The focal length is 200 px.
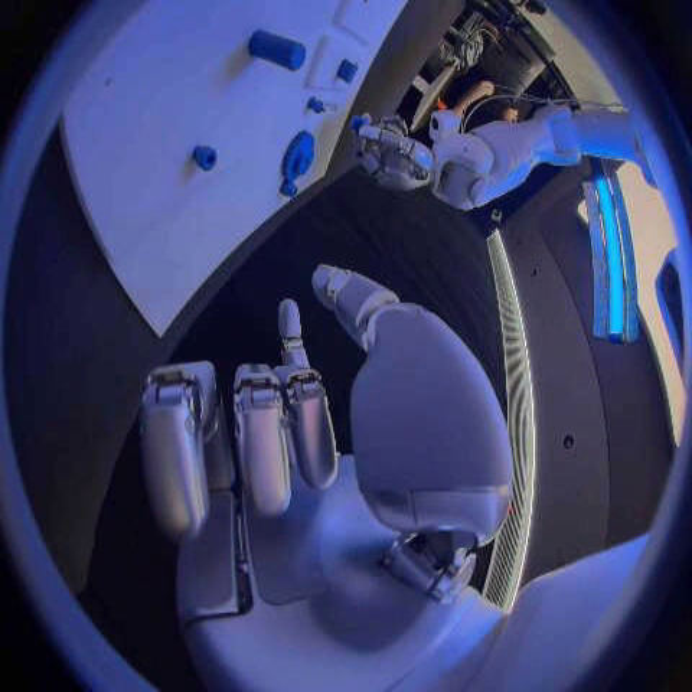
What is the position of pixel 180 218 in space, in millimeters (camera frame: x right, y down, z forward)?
(-126, -80, 108)

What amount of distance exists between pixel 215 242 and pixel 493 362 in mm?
1672

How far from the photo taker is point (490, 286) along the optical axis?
1605mm

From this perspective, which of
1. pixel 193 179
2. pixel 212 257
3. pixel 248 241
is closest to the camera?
pixel 193 179

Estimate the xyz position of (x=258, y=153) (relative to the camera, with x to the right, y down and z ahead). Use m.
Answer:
(-0.084, -0.157, 0.149)

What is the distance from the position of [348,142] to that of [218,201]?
355 millimetres

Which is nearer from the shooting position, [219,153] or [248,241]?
[219,153]

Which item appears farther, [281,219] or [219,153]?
[281,219]

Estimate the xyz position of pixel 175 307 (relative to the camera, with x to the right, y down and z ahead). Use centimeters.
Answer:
(-17.8, -3.3, 16.1)

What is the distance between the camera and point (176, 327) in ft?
0.624

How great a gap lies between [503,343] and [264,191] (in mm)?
1880

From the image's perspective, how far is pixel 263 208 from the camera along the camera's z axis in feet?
0.756

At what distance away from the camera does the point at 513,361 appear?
1.184 meters

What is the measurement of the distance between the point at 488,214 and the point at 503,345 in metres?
1.670

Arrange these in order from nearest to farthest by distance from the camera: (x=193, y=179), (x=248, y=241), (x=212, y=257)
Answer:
(x=193, y=179)
(x=212, y=257)
(x=248, y=241)

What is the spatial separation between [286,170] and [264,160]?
0.158ft

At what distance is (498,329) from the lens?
4.589ft

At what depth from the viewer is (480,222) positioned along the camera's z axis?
6.656ft

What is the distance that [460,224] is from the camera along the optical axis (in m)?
1.740

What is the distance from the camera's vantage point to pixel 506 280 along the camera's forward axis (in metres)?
1.569

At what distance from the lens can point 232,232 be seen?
19.8 cm
